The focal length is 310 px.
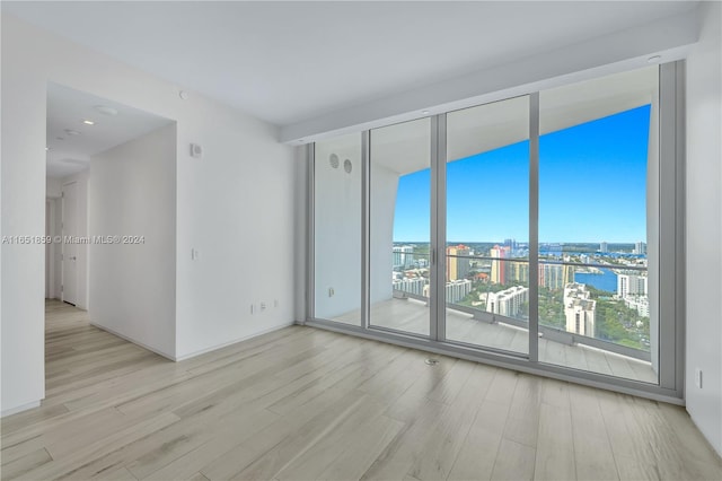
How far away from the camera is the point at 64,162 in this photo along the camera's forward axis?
194 inches

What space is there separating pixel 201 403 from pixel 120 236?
8.97ft

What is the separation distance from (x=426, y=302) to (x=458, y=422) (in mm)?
1604

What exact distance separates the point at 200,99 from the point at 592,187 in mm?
4084

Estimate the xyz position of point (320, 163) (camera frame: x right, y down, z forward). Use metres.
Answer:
(-0.59, -1.15, 4.60)

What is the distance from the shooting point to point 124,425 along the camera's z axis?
213 cm

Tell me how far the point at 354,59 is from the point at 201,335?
326 centimetres

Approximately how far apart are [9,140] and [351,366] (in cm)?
325

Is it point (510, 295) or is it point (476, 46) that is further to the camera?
point (510, 295)

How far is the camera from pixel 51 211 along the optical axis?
21.4 ft

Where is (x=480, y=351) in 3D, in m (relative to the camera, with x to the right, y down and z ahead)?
(1.24, 1.16, 3.23)

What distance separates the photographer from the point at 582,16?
2.22 metres

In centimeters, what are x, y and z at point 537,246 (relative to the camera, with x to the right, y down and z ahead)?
(170, 6, 298)

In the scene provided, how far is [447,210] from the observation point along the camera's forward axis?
350cm

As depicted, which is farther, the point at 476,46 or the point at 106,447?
the point at 476,46

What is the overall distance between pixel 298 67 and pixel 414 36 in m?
1.10

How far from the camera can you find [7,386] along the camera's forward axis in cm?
221

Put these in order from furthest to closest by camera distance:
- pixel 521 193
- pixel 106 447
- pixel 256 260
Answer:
pixel 256 260 > pixel 521 193 > pixel 106 447

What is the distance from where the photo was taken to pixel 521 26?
7.64 feet

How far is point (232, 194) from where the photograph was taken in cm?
380

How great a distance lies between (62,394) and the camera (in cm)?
253

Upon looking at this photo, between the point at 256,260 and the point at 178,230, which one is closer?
the point at 178,230

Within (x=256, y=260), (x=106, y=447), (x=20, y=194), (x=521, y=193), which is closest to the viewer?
(x=106, y=447)
